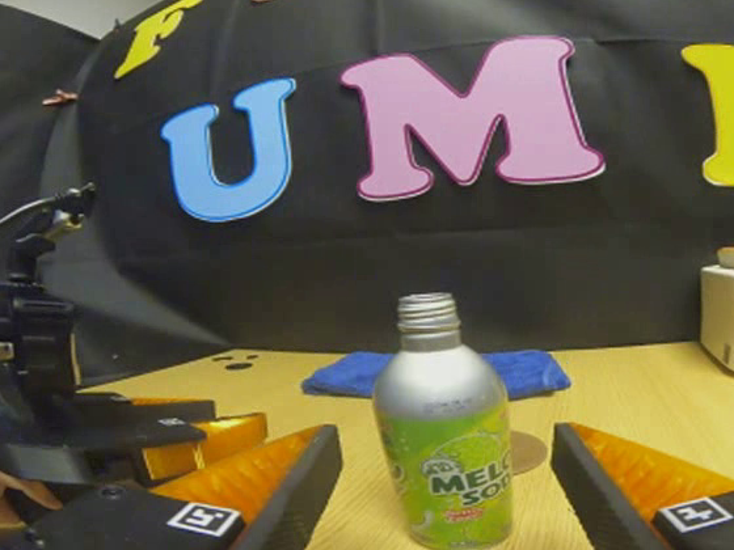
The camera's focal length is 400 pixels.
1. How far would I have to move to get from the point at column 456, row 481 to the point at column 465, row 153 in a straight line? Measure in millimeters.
About 506 mm
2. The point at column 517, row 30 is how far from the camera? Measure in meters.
About 0.466 m
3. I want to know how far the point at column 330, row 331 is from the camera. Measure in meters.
About 0.712 m
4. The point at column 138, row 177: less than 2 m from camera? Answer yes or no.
Yes
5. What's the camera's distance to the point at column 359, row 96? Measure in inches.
About 22.5 in
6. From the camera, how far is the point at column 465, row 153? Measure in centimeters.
About 54.6 cm
